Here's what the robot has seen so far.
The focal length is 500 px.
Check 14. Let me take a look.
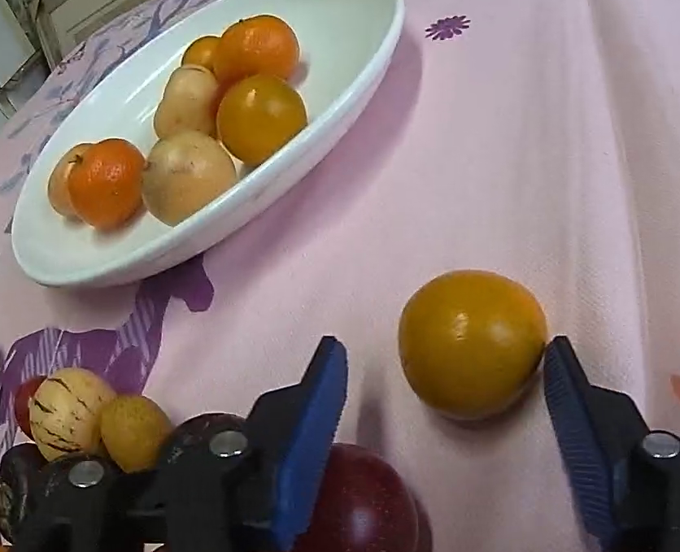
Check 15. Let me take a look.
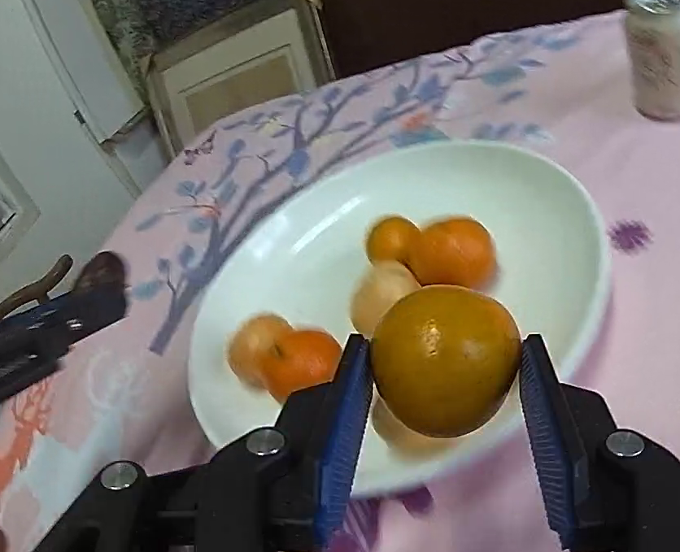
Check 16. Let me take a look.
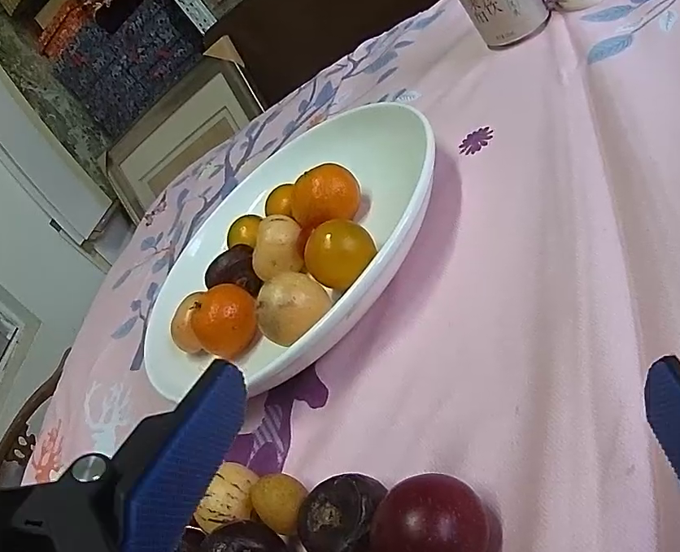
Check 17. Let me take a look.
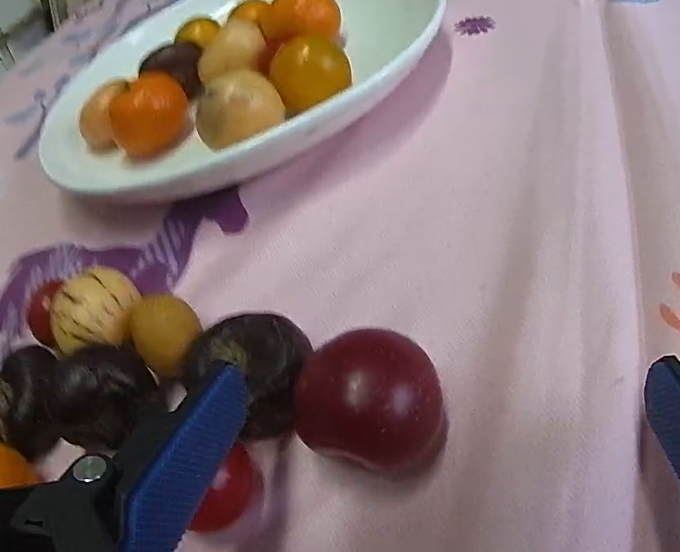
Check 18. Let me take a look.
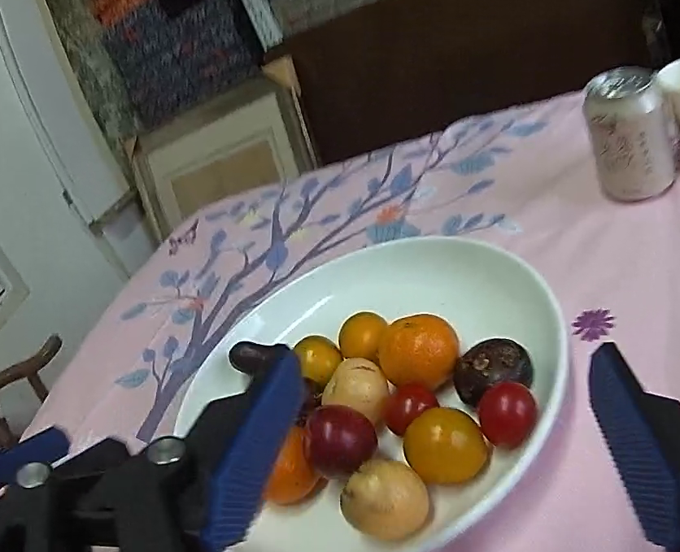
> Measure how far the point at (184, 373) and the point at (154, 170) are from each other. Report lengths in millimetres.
1185
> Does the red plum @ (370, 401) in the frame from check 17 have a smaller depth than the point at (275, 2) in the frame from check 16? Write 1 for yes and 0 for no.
1
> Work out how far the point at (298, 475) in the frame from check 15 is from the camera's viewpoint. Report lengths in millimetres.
80
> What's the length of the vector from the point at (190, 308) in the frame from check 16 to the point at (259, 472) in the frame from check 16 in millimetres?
129
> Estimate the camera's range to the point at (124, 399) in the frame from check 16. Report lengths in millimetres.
421
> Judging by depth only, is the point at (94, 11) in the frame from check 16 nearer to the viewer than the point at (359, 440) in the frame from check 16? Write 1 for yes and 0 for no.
0
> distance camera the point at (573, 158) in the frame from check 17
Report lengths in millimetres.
179
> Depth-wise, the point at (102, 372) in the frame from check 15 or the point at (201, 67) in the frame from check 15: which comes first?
point at (102, 372) in the frame from check 15
